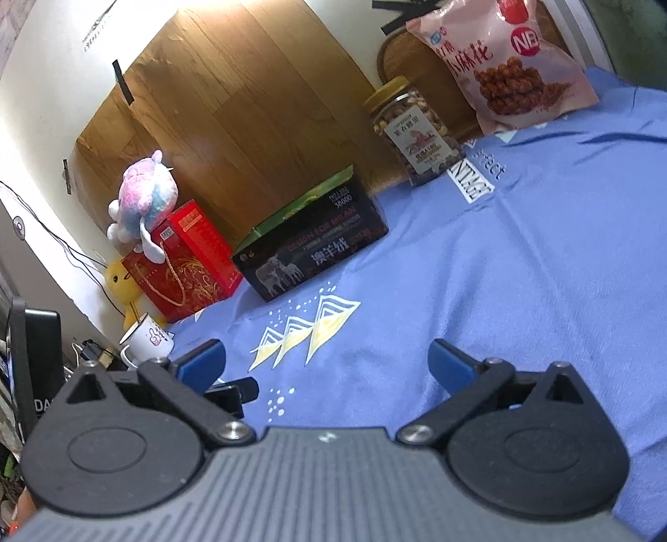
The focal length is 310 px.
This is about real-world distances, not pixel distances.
The straight-line distance between point column 563, row 138 and point column 294, row 293 is 39.1cm.
Out of point column 563, row 138 and point column 213, row 393, closest to the camera is point column 213, row 393.
Along the camera's viewing axis, point column 153, row 52 is 44.1cm out.
Point column 131, row 347 sits 49.1cm from the camera.
